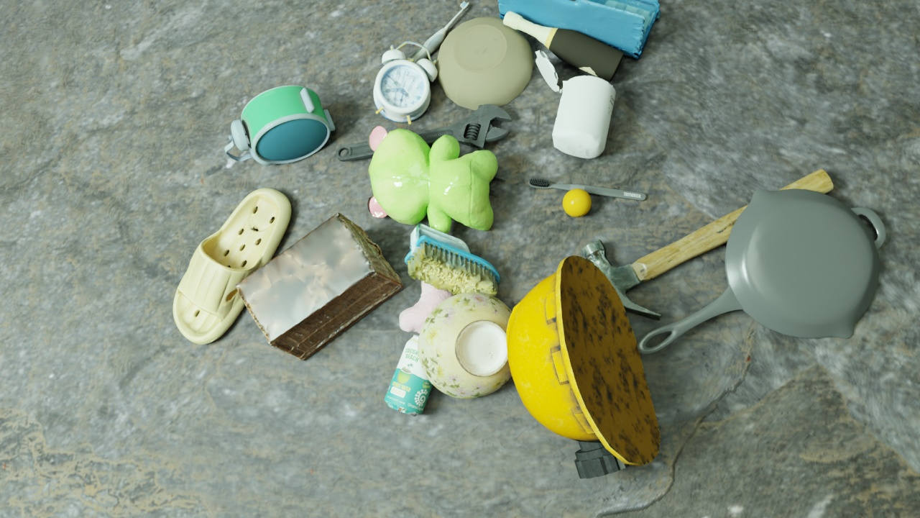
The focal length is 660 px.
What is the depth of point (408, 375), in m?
0.871
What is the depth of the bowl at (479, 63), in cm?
100.7
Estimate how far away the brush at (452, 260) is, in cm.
91.1
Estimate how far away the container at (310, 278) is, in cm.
92.6
